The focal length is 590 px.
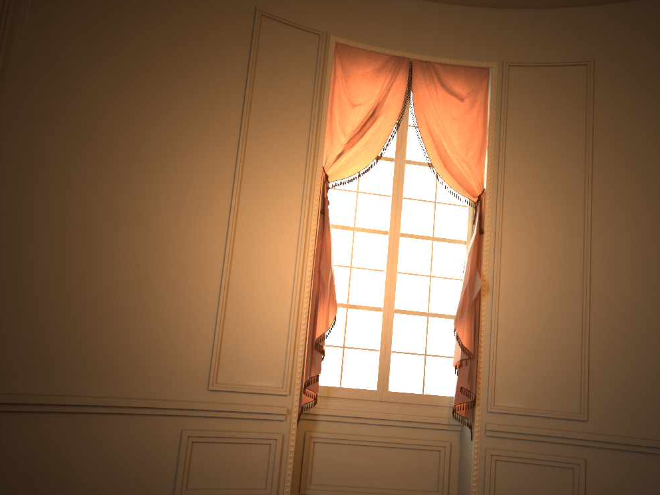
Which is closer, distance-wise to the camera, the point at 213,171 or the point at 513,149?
the point at 213,171

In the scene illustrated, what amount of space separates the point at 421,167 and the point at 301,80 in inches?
47.0

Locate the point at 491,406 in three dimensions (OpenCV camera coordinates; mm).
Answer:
(1187, 1172, 4250)

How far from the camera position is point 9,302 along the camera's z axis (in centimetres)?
326

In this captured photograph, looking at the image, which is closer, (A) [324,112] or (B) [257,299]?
(B) [257,299]

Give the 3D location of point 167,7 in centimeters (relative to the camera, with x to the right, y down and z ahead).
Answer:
(-110, -162, 413)

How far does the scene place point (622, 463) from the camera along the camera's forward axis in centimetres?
396

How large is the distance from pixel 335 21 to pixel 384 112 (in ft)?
2.72

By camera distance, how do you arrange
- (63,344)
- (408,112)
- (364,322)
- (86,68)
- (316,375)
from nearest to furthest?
(63,344), (86,68), (316,375), (364,322), (408,112)

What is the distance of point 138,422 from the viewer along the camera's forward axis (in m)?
3.66

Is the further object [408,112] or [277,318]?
[408,112]

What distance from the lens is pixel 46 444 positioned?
10.9 ft

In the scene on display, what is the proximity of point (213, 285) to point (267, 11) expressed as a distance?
211 centimetres

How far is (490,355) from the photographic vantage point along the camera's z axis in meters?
4.35

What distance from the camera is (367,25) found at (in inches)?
191

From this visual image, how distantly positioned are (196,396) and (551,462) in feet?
8.30

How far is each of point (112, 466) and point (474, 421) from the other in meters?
2.48

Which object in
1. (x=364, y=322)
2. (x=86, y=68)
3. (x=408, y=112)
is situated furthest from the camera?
(x=408, y=112)

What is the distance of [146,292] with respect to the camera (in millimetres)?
3797

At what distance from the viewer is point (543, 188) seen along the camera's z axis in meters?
4.57

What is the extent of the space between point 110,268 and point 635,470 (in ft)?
12.2

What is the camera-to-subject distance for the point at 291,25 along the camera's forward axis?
4627 mm

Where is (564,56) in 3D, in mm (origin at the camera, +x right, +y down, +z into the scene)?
(1896, -1545, 4773)
